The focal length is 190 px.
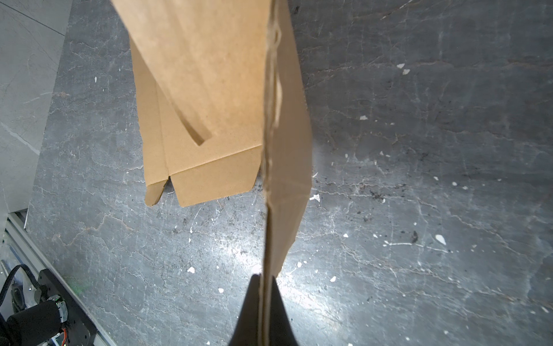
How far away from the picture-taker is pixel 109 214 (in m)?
0.344

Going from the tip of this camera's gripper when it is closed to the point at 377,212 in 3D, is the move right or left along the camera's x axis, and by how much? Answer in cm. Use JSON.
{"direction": "right", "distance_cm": 11.1}

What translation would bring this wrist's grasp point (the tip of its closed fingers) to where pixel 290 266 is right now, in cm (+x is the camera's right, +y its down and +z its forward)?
(3.0, 4.8, 12.6)

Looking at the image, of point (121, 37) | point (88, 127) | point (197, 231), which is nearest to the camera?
point (197, 231)

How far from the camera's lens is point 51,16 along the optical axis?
1.467 ft

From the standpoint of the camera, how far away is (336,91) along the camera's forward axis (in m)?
0.205

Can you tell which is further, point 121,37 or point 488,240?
point 121,37

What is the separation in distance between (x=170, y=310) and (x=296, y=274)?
20.5cm

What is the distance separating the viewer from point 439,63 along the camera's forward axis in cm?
17.4

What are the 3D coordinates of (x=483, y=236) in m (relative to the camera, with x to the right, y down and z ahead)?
(0.181, 0.049, 0.161)

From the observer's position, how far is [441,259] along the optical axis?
6.71 inches

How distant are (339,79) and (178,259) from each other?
0.304 meters

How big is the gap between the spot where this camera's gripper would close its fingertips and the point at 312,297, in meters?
0.148

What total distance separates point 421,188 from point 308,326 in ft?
0.576

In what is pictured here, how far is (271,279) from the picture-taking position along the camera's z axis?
8.3cm

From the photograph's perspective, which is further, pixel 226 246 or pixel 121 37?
pixel 121 37

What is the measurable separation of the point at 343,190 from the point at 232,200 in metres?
0.135

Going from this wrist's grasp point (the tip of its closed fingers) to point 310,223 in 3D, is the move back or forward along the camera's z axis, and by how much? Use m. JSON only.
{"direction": "forward", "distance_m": 0.119}

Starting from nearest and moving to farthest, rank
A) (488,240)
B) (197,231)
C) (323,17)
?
(488,240), (323,17), (197,231)

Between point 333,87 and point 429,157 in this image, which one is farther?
point 333,87

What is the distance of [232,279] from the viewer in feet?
0.814

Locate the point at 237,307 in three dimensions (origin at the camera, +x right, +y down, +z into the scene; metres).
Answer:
(-0.035, 0.158, 0.244)

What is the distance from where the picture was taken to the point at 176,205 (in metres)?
0.285

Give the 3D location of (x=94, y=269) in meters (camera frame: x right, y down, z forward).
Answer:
(-0.315, 0.166, 0.359)

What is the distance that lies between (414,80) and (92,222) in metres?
0.526

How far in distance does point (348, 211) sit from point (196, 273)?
215 mm

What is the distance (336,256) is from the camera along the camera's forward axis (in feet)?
0.664
